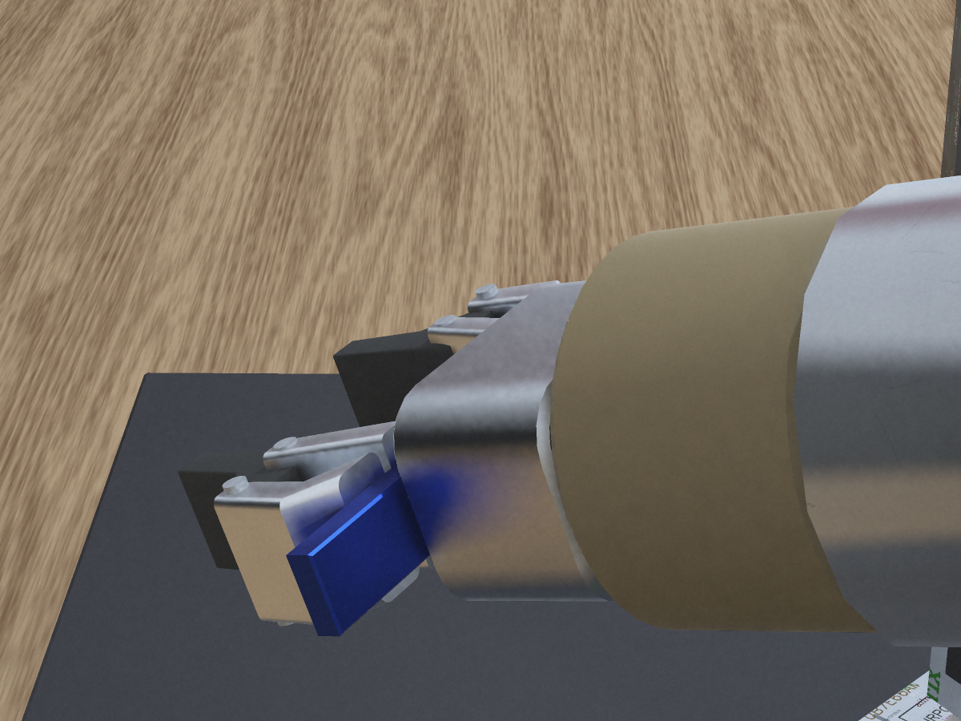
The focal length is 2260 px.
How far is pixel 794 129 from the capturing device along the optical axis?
3.280m

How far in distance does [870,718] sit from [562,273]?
6.824 ft

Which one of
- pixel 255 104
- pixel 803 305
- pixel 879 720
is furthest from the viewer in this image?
pixel 255 104

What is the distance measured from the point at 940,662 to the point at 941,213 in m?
0.316

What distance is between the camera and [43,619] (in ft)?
6.729

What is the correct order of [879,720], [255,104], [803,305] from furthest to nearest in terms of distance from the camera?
[255,104] > [879,720] > [803,305]

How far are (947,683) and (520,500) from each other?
0.941 ft

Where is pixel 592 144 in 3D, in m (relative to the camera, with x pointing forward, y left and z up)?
(3.221, -0.159, 0.307)

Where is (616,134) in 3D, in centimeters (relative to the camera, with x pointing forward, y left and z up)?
(326.1, -19.6, 32.6)

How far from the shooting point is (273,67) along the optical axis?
3550 mm

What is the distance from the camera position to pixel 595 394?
0.365 m

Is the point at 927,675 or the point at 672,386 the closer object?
the point at 672,386

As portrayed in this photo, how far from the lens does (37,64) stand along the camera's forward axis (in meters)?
3.566

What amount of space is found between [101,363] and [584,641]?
5.967ft

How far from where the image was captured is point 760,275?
35.5 centimetres

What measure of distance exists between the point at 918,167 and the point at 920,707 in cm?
248.0

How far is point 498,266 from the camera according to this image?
9.219 ft

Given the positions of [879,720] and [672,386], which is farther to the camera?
[879,720]

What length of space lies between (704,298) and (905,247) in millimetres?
36

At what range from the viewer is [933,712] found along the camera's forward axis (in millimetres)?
723

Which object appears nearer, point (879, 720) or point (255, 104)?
point (879, 720)

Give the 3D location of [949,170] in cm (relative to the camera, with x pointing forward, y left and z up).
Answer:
(184.7, -38.2, 15.5)

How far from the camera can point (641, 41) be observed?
3.677 meters
